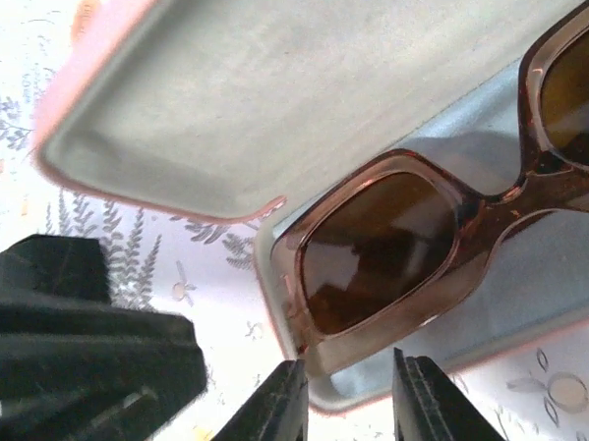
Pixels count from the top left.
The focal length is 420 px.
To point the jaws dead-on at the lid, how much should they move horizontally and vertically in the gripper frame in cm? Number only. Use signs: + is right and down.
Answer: (-3.5, -5.6)
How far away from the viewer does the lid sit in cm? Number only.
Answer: 11.0
